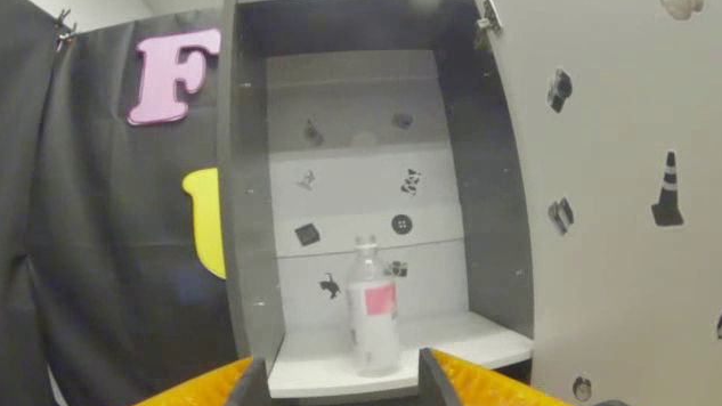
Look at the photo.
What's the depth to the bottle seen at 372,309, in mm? 427 millimetres.
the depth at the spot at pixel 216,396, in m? Close to 0.116 metres.
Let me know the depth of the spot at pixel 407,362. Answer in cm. Approximately 47.9 centimetres.
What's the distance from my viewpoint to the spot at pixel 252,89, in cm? Maybe 55.2 centimetres.
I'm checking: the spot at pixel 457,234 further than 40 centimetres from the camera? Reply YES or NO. YES.
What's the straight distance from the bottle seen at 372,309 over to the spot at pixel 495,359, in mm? 198 millimetres or so.
